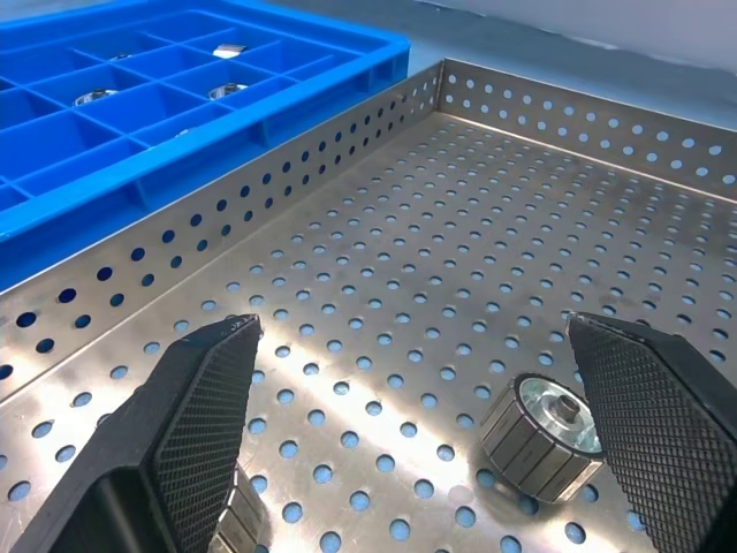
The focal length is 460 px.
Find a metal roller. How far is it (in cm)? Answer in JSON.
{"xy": [538, 432], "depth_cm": 13.9}
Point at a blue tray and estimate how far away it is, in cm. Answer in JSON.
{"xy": [134, 39], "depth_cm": 39.7}
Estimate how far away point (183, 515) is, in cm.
6.4
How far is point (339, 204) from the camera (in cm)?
28.4
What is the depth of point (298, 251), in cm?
25.0
